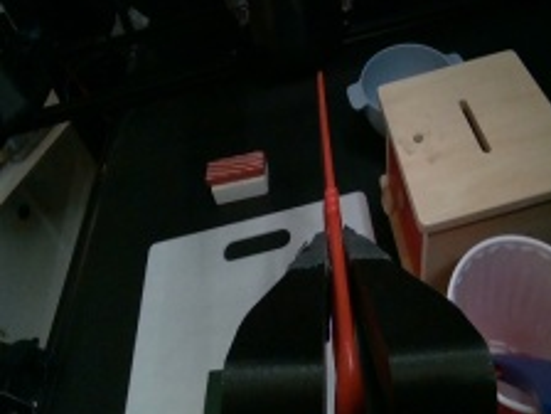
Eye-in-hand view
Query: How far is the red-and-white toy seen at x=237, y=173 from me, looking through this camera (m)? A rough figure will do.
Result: 0.48 meters
